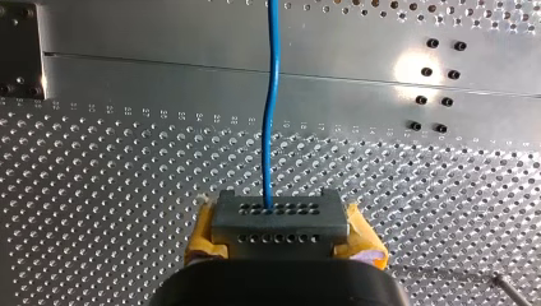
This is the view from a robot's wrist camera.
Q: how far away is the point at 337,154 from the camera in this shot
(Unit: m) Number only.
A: 0.451
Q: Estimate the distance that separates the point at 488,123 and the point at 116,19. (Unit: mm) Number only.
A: 424
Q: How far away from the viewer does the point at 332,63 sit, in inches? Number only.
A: 16.5
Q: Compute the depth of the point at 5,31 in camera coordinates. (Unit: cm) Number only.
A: 40.4
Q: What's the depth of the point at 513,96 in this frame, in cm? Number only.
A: 43.0
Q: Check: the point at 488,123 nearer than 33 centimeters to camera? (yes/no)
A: No
